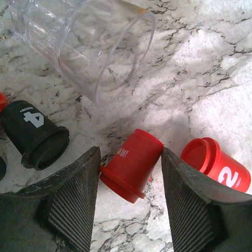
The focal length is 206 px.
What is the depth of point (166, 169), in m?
0.124
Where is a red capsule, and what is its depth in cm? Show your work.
Position in the image: (132, 167)
Edge pixels: (114, 191), (155, 137)
Apparent size = sqrt((155 - 114)^2 + (191 - 137)^2) = 68 px
Physical size: about 4.5 cm
Distance from the camera = focal length * physical size / apparent size = 206 * 4.5 / 68 = 13.6 cm
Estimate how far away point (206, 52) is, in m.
0.163
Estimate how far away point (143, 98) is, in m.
0.161
